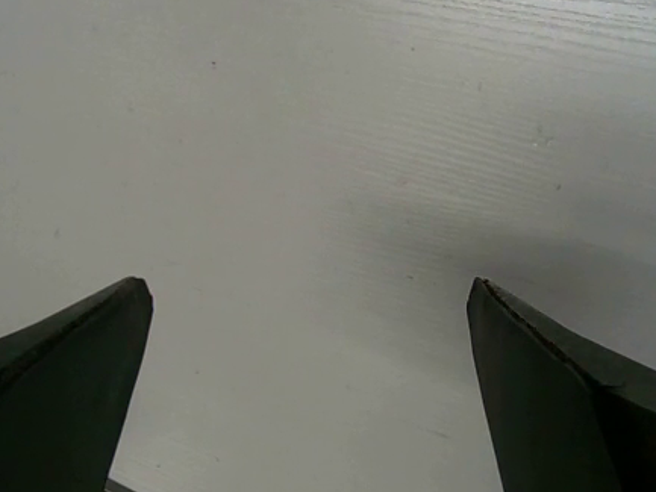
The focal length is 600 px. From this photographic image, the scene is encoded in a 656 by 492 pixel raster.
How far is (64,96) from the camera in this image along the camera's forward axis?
1.285 feet

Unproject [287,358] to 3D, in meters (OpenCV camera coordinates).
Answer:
(-0.026, 0.070, 0.377)

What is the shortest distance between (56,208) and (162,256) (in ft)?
0.315

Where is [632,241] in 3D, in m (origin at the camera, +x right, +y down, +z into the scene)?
(0.141, -0.002, 0.273)

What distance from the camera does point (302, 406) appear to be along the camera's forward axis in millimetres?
384

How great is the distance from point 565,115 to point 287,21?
0.150 m

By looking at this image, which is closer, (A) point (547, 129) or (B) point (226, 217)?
(A) point (547, 129)

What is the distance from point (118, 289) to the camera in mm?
133

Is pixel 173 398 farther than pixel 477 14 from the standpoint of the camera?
Yes

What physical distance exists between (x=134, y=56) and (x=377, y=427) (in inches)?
10.67

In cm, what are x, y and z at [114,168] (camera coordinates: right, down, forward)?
(-14.1, -5.1, 39.2)

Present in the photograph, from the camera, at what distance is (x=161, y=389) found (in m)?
0.434

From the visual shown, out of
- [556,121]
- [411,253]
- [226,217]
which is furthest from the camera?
[226,217]

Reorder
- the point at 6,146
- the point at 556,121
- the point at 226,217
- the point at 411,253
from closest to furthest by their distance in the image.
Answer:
the point at 556,121 → the point at 411,253 → the point at 226,217 → the point at 6,146

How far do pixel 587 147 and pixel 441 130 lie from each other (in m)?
0.068

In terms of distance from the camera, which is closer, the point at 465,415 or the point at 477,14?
the point at 477,14

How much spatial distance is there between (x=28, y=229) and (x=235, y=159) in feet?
0.653

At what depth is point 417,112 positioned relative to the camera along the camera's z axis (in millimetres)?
297

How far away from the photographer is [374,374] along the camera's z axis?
353 millimetres

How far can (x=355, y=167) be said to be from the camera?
320 mm

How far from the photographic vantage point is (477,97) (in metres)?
0.282

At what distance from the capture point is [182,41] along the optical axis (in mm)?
342

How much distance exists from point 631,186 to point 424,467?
0.656 ft
